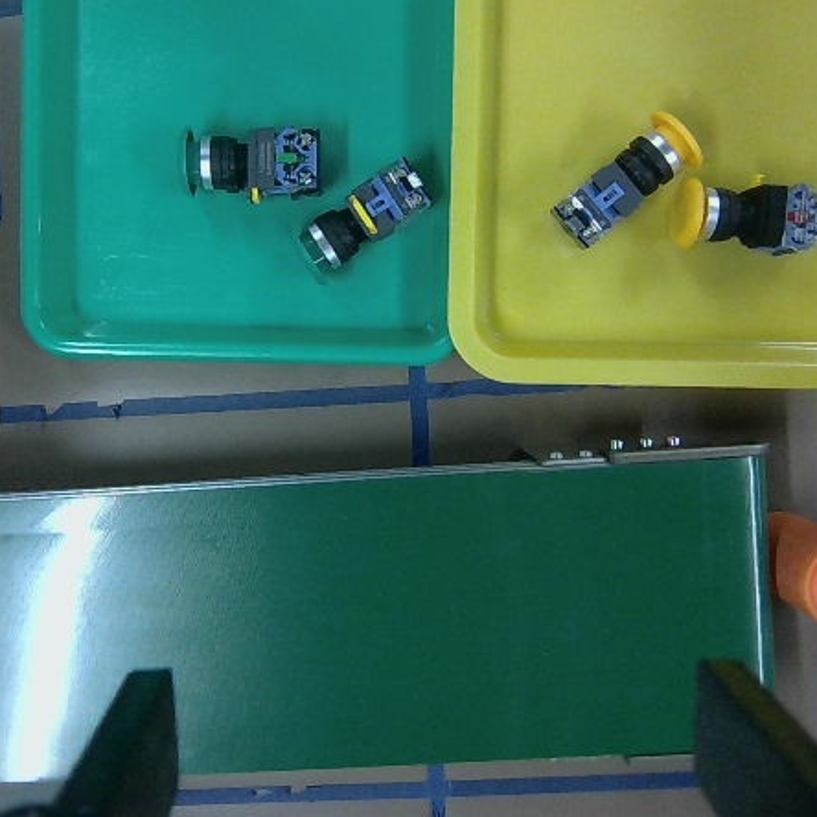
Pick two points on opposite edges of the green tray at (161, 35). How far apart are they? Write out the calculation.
Actual size ≈ 23.8 cm
Opposite edges: (24, 145), (447, 149)
Apparent size = √((447 - 24)² + (149 - 145)²) = 423 px
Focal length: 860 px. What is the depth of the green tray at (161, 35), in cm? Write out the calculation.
Distance = focal length × actual size / apparent size = 860 × 23.8 / 423 = 48.4 cm
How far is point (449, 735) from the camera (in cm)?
43.6
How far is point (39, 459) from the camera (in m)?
0.512
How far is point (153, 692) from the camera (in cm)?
13.5
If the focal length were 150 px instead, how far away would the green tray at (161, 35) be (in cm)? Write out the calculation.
Distance = focal length × actual size / apparent size = 150 × 23.8 / 423 = 8.4 cm
